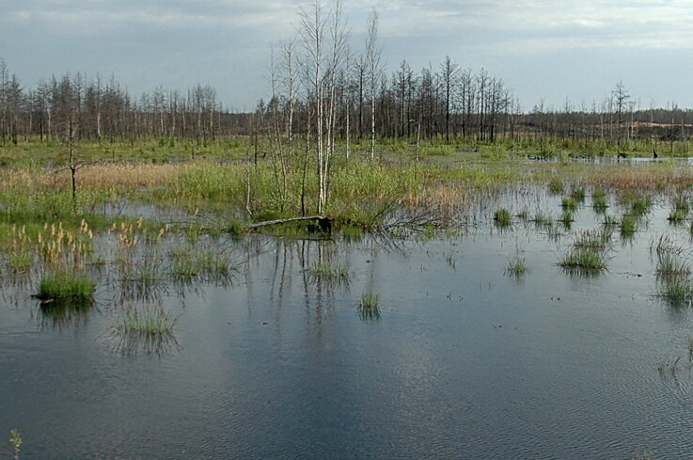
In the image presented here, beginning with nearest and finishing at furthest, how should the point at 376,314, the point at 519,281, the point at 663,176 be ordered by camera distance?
the point at 376,314, the point at 519,281, the point at 663,176

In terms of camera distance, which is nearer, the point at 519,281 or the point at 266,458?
the point at 266,458

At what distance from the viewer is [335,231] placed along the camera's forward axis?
54.3ft

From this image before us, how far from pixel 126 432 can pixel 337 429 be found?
1676 millimetres

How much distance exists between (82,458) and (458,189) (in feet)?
59.7

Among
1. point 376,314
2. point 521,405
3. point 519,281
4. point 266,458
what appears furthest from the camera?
point 519,281

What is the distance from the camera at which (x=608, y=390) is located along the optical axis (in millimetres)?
7190

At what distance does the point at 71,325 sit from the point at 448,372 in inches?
180

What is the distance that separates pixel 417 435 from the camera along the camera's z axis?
20.4 ft

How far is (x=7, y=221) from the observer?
15.1 m

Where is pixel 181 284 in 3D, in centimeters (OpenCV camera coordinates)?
(-246, 80, 1146)

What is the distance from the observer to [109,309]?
391 inches

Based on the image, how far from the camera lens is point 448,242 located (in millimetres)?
15461

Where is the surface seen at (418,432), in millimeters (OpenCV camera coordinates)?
(590, 1634, 6275)

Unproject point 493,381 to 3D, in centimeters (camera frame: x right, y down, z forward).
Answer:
(142, 146, 743)

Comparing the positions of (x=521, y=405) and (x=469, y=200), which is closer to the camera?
(x=521, y=405)

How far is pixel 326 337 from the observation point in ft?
29.1

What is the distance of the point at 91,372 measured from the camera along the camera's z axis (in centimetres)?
756

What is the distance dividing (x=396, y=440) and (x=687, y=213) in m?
15.7

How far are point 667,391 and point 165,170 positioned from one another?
854 inches

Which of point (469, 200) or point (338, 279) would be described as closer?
point (338, 279)

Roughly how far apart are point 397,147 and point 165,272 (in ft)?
92.1

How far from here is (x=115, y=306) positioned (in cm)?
1006
